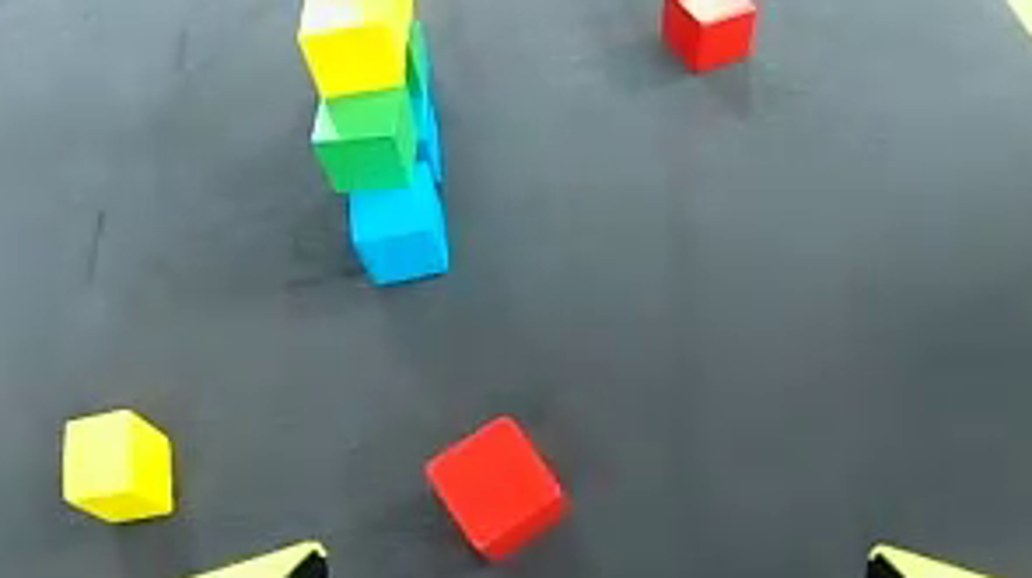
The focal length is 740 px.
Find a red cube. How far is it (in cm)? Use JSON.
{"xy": [495, 488], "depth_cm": 20.4}
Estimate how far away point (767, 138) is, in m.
0.306
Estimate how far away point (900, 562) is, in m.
0.099
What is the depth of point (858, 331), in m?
0.262
